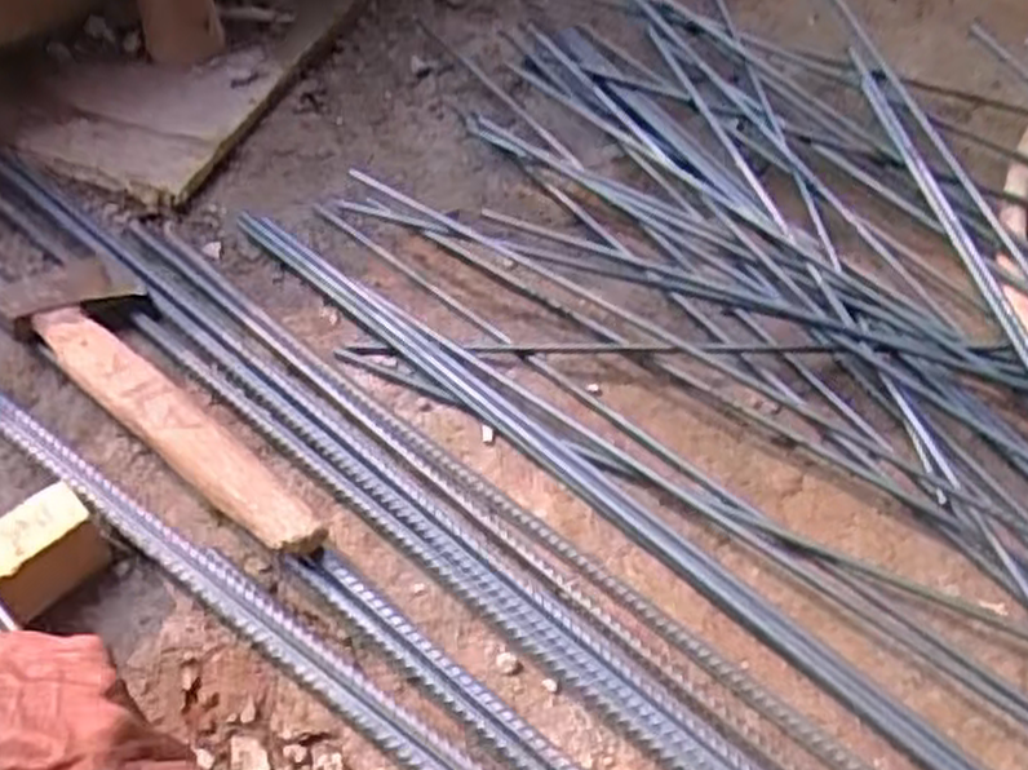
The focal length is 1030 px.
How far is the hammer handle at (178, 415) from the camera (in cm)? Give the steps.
Endpoints: (42, 312), (312, 549)
Actual size ≈ 20.4 cm
Apparent size = √((312 - 42)² + (549 - 312)²) = 359 px
Distance = focal length × actual size / apparent size = 1030 × 20.4 / 359 = 58.5 cm
